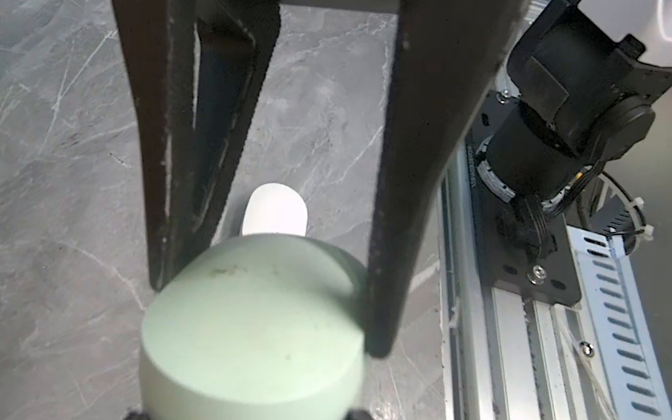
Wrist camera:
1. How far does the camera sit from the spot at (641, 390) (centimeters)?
40.0 cm
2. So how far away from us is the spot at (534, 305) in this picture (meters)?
0.414 m
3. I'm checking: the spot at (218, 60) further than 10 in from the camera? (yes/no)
no
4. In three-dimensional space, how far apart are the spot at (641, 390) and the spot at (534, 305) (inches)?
2.9 in
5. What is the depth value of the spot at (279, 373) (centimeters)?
8.9 cm
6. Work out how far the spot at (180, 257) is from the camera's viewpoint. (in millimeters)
113 mm
